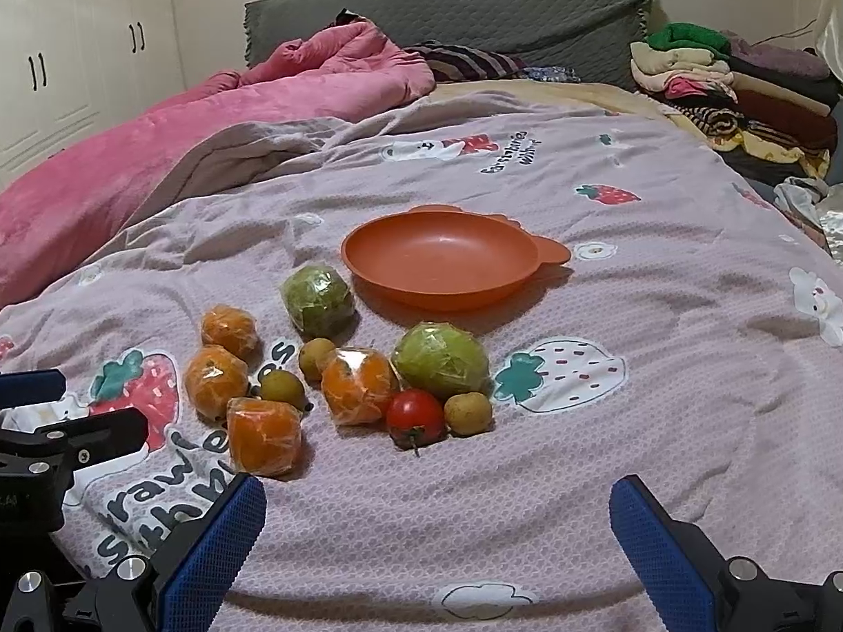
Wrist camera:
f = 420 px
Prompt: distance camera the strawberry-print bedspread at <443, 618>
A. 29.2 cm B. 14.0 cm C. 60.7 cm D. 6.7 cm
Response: B

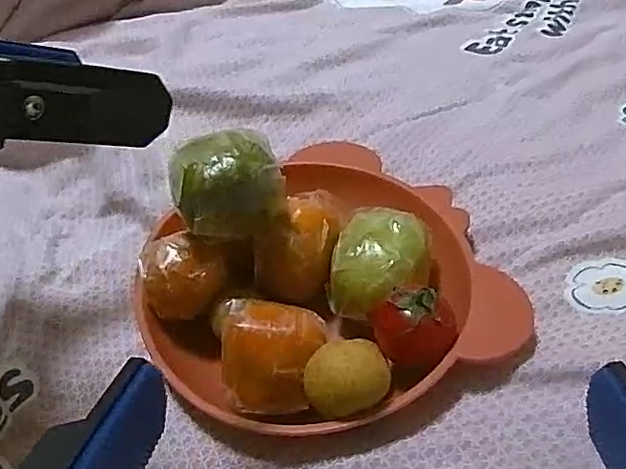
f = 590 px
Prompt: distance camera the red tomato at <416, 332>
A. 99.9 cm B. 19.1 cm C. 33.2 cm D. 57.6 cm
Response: B

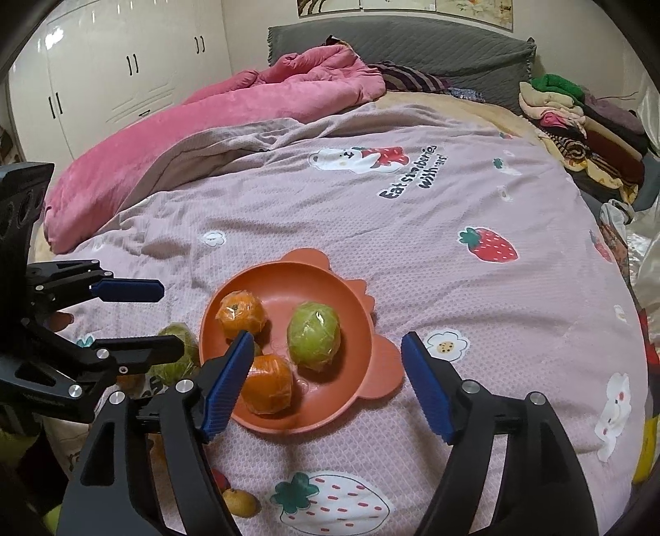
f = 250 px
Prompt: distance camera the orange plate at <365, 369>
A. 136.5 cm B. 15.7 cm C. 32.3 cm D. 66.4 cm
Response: B

